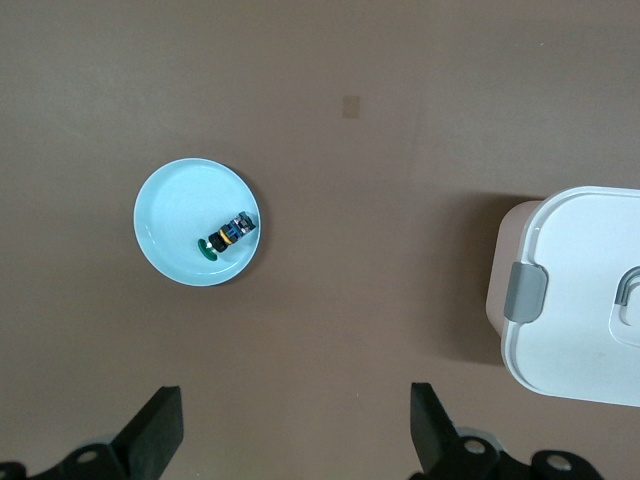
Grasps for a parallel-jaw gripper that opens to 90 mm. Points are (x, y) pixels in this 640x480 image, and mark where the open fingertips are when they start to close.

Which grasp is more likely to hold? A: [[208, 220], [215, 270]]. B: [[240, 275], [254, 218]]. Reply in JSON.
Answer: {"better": "A", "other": "slips"}

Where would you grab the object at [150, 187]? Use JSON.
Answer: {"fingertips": [[201, 231], [214, 266]]}

